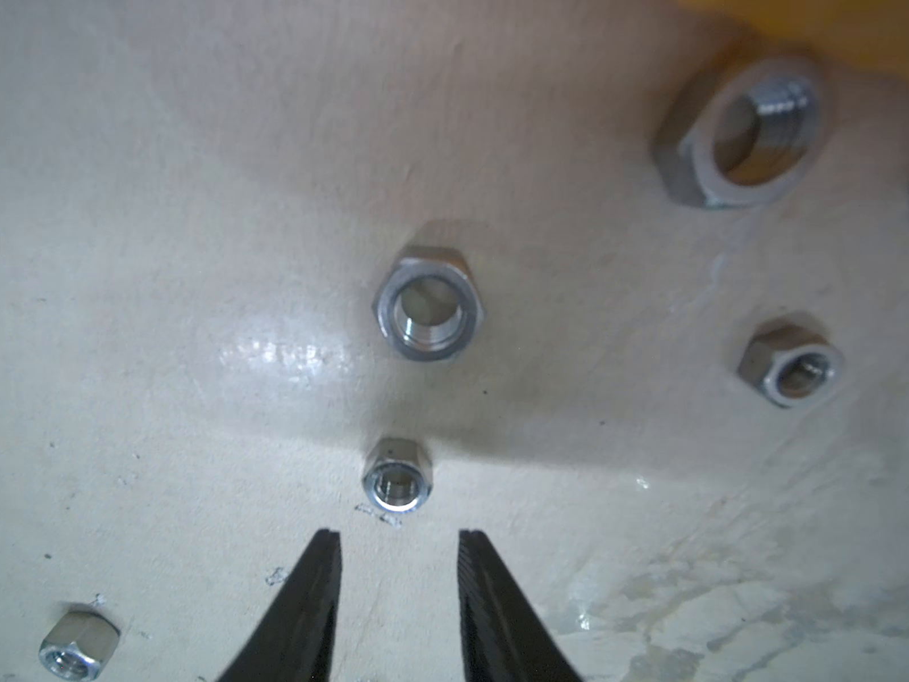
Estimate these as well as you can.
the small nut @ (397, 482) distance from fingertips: 0.9 inches.
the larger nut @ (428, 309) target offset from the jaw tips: 0.3 inches to the right / 1.9 inches up / 1.3 inches forward.
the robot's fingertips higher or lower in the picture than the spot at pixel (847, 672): Higher.
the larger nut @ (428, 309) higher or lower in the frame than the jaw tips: Higher.
